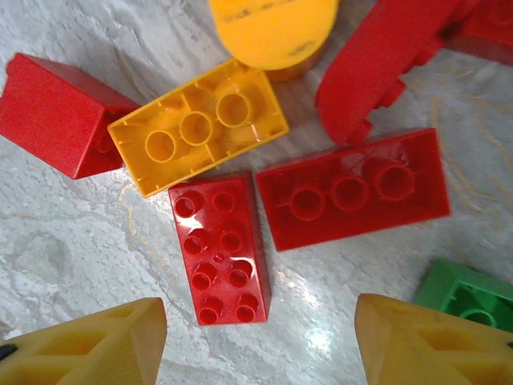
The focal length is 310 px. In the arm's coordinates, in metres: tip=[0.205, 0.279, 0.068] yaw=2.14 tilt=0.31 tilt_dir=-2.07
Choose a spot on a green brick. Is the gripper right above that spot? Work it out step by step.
Green brick: pixel (457, 290)
Spot straight below the gripper: (277, 249)
Offset right in the image ~ 0.073 m
Offset up in the image ~ -0.011 m
Image right, in the arm's axes = (cos(yaw), sin(yaw)) = (cos(2.14), sin(2.14)) = (-0.539, 0.842)
Image up, in the arm's axes = (-sin(yaw), cos(yaw)) = (-0.842, -0.539)
Move = offset right * image right + offset up * image up = 0.073 * (-0.539, 0.842) + (-0.011) * (-0.842, -0.539) = (-0.030, 0.067) m
New position = tip + move = (0.205, 0.279) + (-0.030, 0.067) = (0.175, 0.346) m
Length of the move = sqrt((-0.030)**2 + 0.067**2) = 0.073 m
Lined up (within 0.02 m)? 0.073 >= 0.02, so no
